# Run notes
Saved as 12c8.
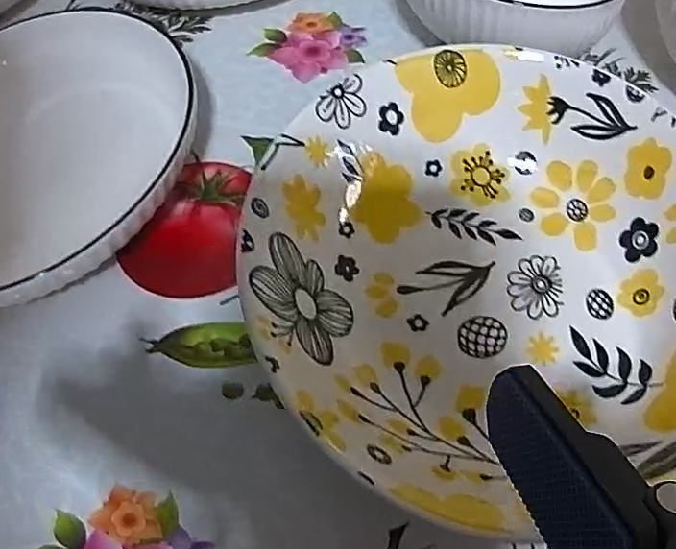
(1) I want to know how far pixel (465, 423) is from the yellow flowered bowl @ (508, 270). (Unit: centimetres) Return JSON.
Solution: {"value_cm": 6.0}
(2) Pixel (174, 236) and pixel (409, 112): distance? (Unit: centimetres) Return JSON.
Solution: {"value_cm": 10.5}
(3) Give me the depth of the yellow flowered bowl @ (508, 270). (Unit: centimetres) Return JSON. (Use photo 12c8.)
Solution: {"value_cm": 21.1}
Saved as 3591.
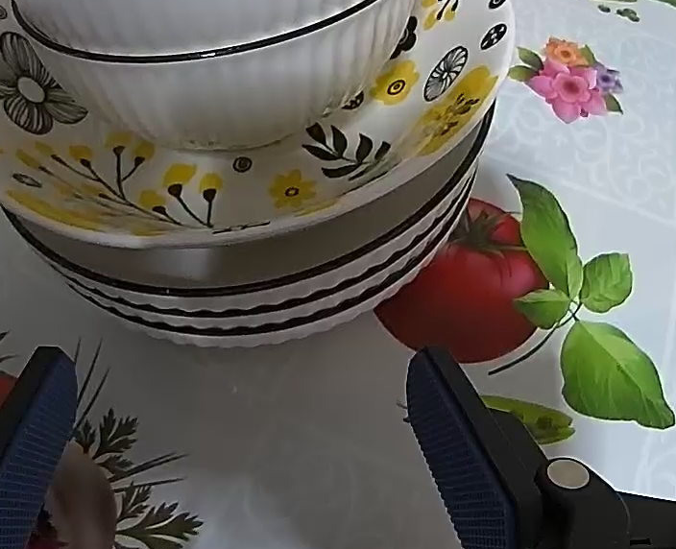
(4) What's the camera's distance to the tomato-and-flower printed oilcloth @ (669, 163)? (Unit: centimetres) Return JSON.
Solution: {"value_cm": 23.4}
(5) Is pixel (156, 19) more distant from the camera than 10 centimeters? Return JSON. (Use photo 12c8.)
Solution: {"value": true}
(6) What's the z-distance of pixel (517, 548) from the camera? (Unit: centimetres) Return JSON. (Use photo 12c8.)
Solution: {"value_cm": 17.0}
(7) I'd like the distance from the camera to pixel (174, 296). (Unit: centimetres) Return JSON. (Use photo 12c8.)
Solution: {"value_cm": 21.8}
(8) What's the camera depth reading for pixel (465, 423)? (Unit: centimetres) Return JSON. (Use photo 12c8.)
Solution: {"value_cm": 18.4}
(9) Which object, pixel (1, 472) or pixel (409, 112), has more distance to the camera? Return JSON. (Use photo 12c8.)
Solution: {"value": "pixel (409, 112)"}
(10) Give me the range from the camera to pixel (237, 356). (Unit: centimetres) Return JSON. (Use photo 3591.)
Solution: {"value_cm": 19.7}
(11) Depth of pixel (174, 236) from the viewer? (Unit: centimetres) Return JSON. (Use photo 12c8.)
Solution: {"value_cm": 23.1}
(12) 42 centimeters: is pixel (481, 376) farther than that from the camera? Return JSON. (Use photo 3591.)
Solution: {"value": false}
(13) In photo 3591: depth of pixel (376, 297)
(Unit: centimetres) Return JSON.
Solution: {"value_cm": 17.4}
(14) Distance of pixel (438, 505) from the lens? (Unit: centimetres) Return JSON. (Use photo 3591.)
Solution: {"value_cm": 17.3}
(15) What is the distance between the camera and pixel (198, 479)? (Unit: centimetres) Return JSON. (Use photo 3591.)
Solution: {"value_cm": 17.7}
